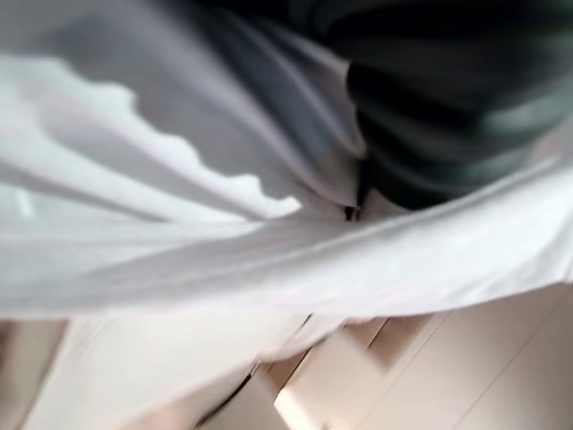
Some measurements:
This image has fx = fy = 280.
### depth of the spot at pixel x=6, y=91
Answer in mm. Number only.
112

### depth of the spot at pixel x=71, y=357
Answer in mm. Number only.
420

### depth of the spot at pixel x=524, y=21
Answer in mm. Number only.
86

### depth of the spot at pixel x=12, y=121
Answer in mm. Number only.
116

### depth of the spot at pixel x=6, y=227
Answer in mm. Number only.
132

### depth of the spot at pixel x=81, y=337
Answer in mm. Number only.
413

